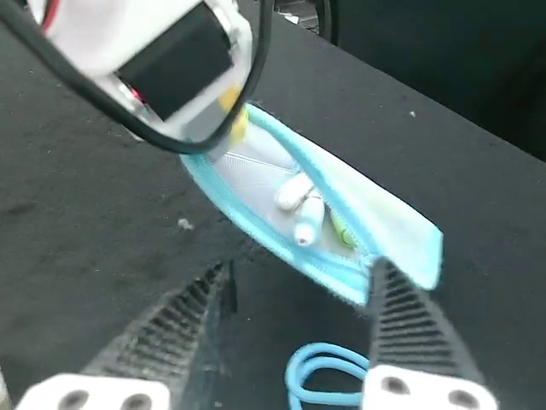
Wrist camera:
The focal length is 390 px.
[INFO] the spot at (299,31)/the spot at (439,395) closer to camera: The spot at (439,395).
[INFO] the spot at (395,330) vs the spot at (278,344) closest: The spot at (395,330).
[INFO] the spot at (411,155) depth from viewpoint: 37.0 cm.
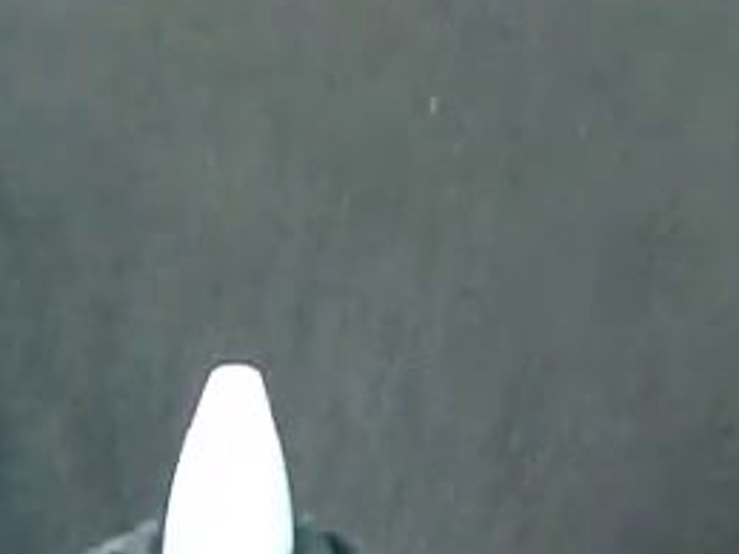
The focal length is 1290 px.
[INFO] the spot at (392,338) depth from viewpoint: 24.8 cm.
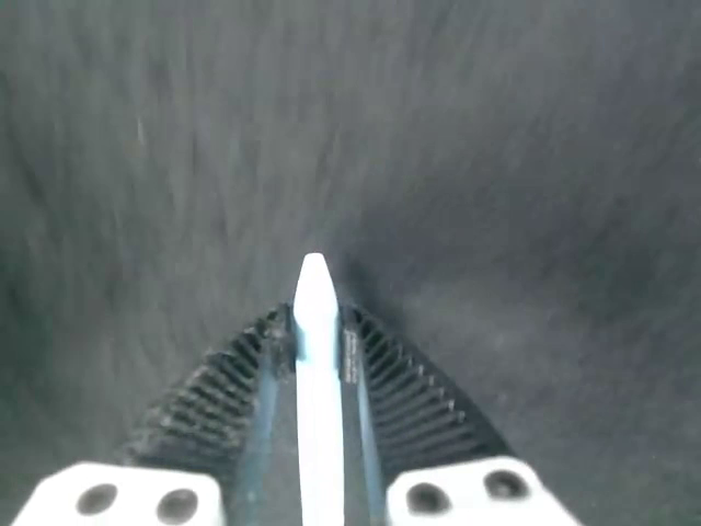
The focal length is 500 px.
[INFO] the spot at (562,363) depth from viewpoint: 14.6 cm.
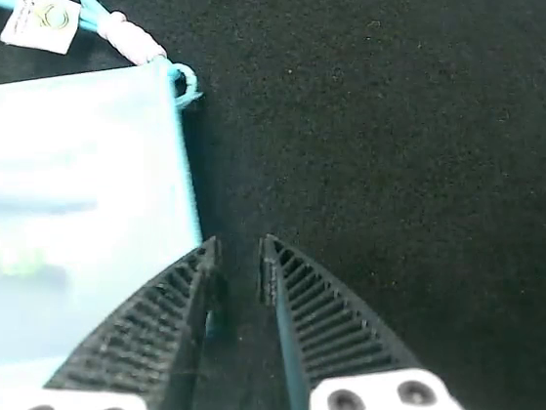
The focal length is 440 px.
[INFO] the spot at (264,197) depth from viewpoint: 19.1 cm.
